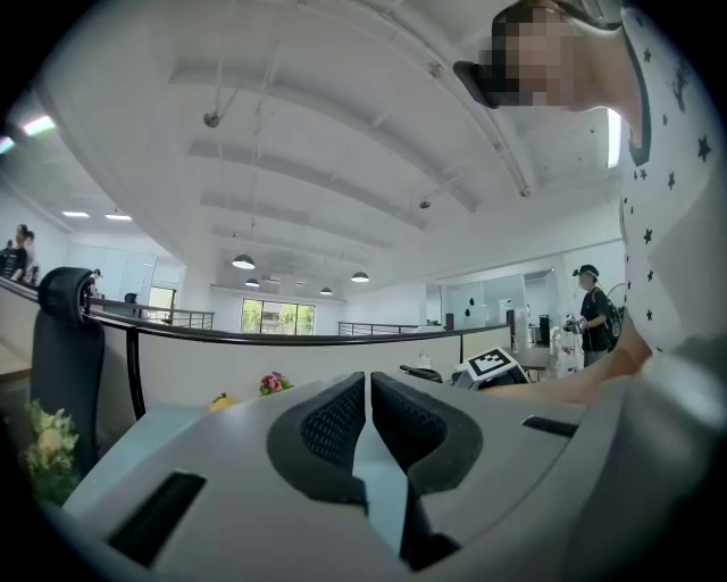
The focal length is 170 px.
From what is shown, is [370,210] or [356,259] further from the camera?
[356,259]

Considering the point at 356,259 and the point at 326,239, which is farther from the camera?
the point at 356,259

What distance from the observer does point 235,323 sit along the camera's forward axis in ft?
16.01

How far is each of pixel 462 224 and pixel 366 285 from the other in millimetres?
3399

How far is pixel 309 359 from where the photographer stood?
60.0cm

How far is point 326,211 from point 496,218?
380.1 centimetres

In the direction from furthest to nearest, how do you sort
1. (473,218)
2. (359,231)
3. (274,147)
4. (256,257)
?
(256,257), (359,231), (473,218), (274,147)

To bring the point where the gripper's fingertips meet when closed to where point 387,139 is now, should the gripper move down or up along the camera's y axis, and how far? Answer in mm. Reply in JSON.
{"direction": "up", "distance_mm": 2175}

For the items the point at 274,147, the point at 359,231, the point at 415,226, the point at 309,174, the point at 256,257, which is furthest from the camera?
the point at 256,257

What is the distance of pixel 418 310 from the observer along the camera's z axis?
14.739 ft

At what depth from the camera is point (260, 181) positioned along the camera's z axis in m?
2.73

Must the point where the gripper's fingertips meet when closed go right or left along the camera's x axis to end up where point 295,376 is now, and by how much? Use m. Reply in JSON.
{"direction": "left", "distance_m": 0.256}

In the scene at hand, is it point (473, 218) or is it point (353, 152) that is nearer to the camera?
point (353, 152)

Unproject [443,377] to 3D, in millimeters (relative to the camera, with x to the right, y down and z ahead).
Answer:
(534, 605, 1020)

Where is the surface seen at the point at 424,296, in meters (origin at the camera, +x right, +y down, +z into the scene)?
(1.591, 0.205, 4.404)

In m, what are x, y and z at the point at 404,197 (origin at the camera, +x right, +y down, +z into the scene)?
(0.866, -1.946, 3.356)

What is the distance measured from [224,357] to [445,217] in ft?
15.13

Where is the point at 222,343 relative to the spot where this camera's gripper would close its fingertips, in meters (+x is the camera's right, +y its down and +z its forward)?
(-0.472, 0.128, 0.342)

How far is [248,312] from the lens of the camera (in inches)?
192.50

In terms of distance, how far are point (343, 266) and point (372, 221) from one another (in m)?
2.24

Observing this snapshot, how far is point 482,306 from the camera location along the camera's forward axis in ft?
14.65

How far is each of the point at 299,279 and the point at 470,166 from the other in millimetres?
5501

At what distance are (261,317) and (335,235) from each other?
3440 mm

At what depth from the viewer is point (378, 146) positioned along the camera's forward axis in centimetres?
207.5

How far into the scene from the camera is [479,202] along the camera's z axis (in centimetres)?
311.1

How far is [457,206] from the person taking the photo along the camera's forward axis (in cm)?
332.7

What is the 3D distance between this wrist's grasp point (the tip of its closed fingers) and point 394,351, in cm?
78.5
